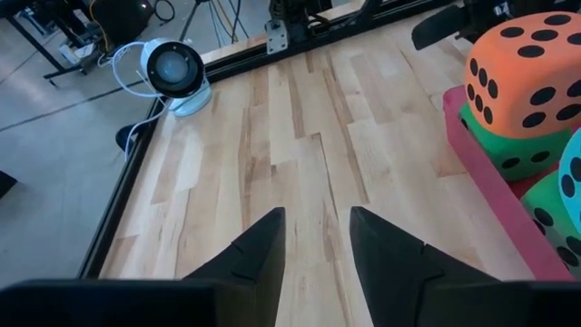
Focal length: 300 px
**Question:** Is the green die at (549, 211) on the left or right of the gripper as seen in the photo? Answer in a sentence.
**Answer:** To line up with the green die at (549, 211), the gripper must shift right.

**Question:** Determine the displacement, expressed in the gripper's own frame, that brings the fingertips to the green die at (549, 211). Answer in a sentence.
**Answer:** The fingertips will meet the green die at (549, 211) after a gripper-frame move of 184 millimetres to the right, 52 millimetres down and 99 millimetres forward.

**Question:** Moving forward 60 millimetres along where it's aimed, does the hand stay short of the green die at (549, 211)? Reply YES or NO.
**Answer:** YES

